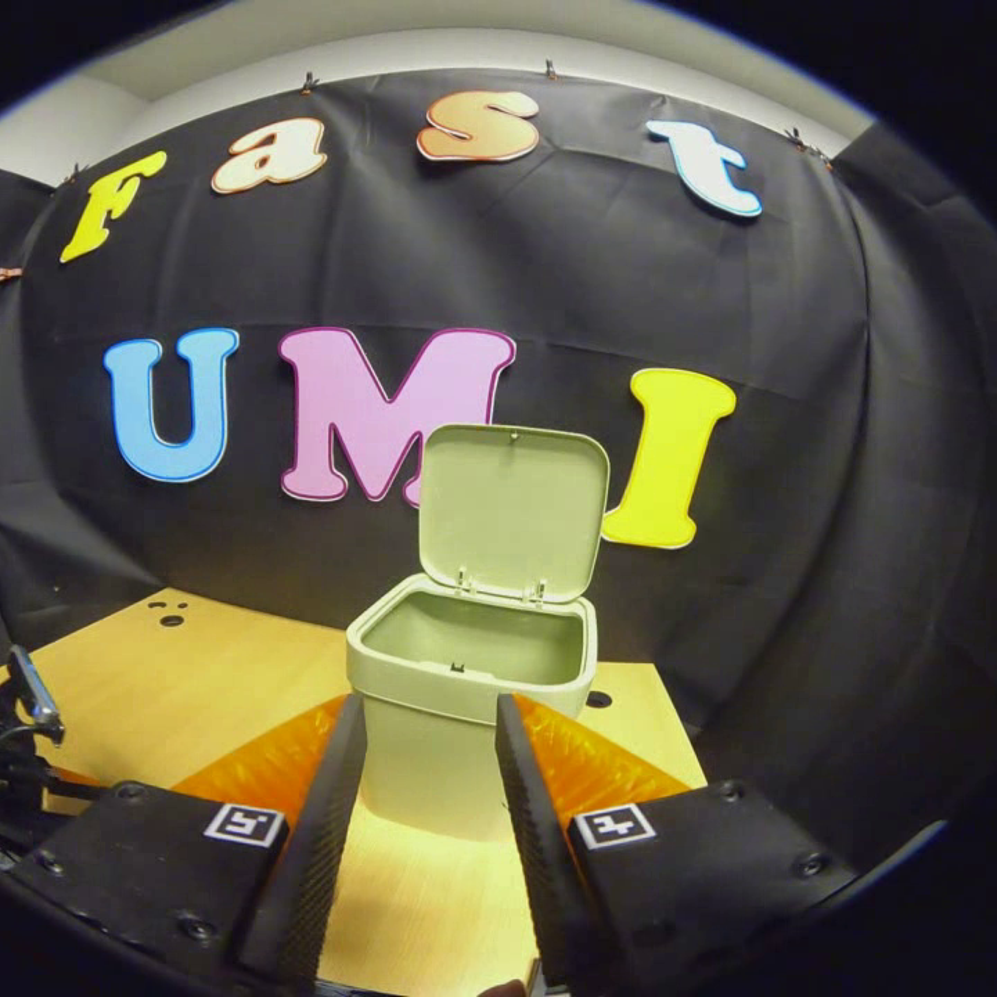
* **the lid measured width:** 192 mm.
